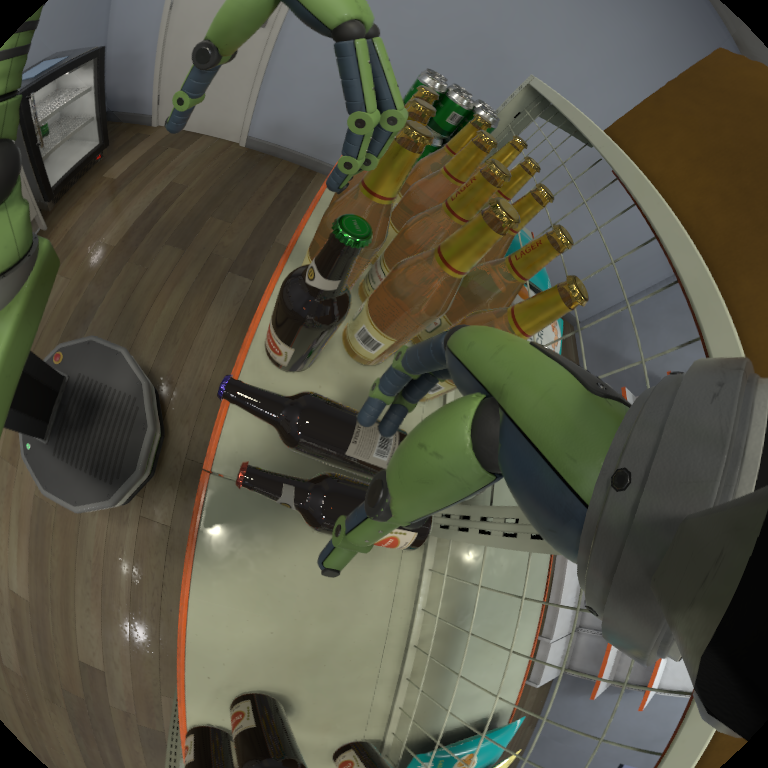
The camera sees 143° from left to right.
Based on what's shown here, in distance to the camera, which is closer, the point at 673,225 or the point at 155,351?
the point at 673,225

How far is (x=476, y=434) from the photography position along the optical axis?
0.079 meters

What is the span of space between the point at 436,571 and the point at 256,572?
226 mm

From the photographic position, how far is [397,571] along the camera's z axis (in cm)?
35.2

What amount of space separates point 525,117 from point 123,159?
2373 mm

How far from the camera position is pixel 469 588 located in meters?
0.389

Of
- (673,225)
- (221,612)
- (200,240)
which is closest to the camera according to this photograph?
(673,225)

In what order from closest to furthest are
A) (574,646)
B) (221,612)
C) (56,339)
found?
(221,612) < (56,339) < (574,646)

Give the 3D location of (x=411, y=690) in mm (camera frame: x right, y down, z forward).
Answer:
(41, 457, 294)

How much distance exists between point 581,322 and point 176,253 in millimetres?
3537

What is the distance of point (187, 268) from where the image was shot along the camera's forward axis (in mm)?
1239

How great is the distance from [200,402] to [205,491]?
40.53 inches

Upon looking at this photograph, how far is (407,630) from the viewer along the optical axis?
32.8cm

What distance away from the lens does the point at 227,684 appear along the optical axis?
8.08 inches

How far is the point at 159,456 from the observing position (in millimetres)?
989

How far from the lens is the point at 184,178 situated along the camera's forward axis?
133.1 centimetres

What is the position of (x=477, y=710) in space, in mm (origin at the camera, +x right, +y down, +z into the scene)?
(173, 603, 316)

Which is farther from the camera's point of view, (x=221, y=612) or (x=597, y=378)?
(x=221, y=612)

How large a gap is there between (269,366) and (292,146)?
2.128 meters

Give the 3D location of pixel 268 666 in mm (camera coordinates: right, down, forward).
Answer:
(-138, 338, 238)

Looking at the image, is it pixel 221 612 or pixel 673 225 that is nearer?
pixel 673 225

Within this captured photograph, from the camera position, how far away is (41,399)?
1.754 ft

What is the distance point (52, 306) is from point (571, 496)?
1.876m
